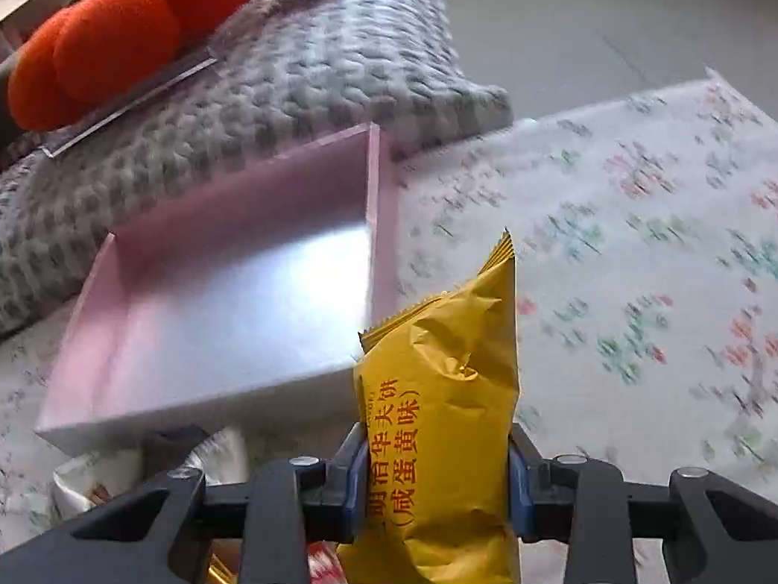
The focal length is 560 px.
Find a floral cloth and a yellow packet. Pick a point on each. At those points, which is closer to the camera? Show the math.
Floral cloth: pixel (712, 308), depth: about 25.5 cm
Yellow packet: pixel (434, 379), depth: about 12.2 cm
Depths: 12.2 < 25.5
Closer: yellow packet
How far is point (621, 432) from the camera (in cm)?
23.3
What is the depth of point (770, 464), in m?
0.20
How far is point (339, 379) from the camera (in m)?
0.25
